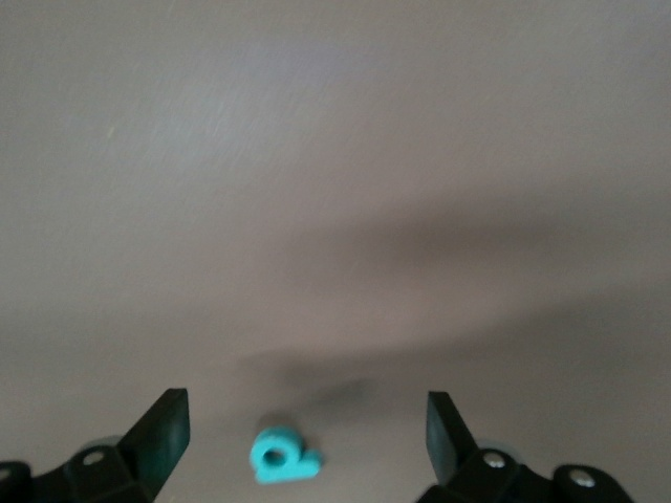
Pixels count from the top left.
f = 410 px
**At what distance from the camera does the surface at (x=129, y=52) appear?**
0.174m

**Out of the surface at (x=219, y=89) and the surface at (x=147, y=401), which is closer in?**
The surface at (x=219, y=89)

**What's the camera's distance to the surface at (x=515, y=377)?**
0.187m

**If I'm looking through this camera, how far away is the surface at (x=637, y=73)?**
0.160m

**The surface at (x=189, y=65) — depth?**
0.173m

**how far the surface at (x=158, y=149) from the surface at (x=189, y=65)**
0.039m

**Where along the depth axis is the surface at (x=158, y=149), counting from the camera?**
0.180m

